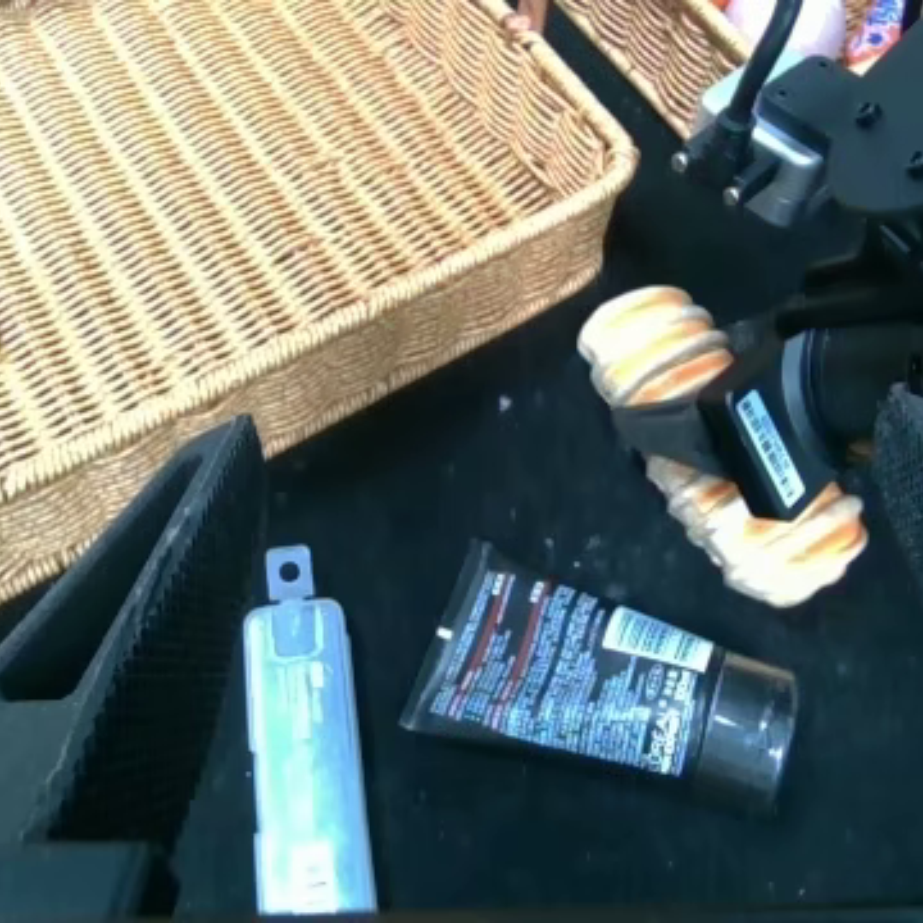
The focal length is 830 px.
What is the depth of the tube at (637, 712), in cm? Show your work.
Actual span ≈ 12.9 cm
Edges: (436, 632), (783, 771)
Span in pixels = √((783 − 436)² + (771 − 632)²) = 374 px
Depth = focal length × actual span ÷ span in pixels = 830 × 12.9 ÷ 374 = 28.6 cm
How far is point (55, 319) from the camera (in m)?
0.350
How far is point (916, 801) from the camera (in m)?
0.303
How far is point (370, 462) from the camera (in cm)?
34.3
